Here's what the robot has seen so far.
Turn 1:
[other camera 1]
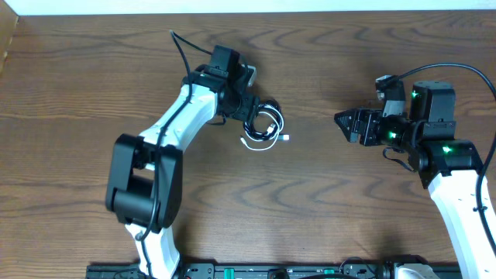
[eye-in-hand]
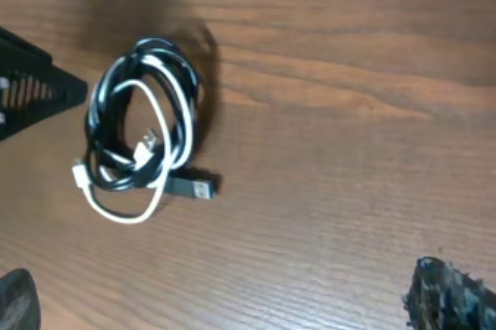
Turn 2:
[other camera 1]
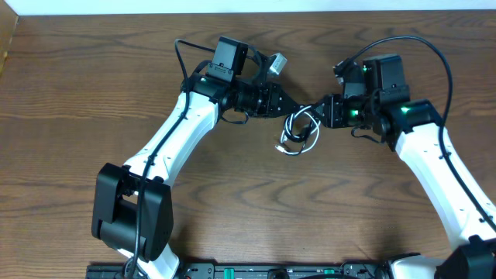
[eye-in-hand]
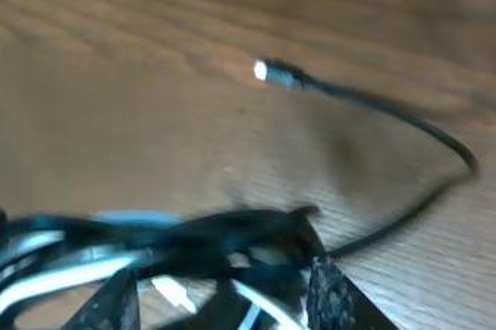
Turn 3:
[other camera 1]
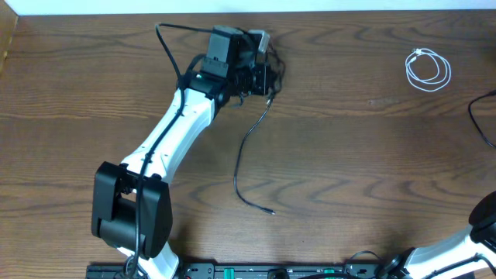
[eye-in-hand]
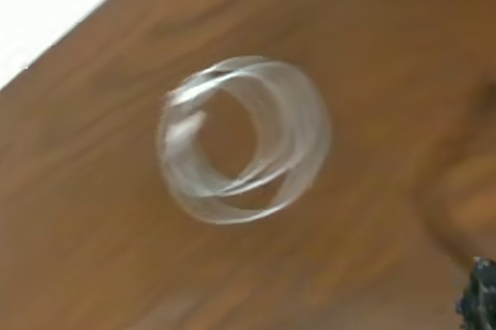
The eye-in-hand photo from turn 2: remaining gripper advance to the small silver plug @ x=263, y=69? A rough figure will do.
~20 centimetres
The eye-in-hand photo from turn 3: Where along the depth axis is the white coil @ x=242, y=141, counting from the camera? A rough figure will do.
~39 centimetres
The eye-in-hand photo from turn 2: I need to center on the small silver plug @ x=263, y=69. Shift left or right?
right
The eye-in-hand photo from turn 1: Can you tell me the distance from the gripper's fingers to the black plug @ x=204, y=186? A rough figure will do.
~22 centimetres
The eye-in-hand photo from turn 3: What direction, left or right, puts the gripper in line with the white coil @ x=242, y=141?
right
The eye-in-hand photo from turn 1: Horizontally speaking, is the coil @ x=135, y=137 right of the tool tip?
no
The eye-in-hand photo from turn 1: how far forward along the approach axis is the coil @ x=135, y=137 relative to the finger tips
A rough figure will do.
~27 centimetres
